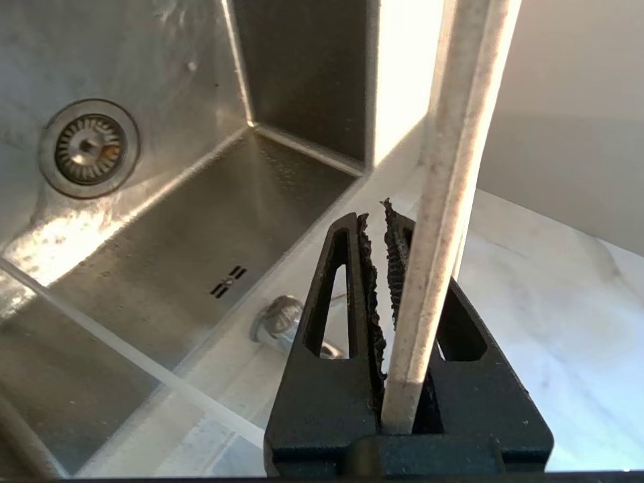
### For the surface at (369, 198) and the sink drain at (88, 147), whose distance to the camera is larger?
the surface at (369, 198)

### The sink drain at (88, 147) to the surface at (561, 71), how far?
approx. 23.1 inches

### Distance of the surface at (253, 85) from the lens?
approx. 24.4 inches

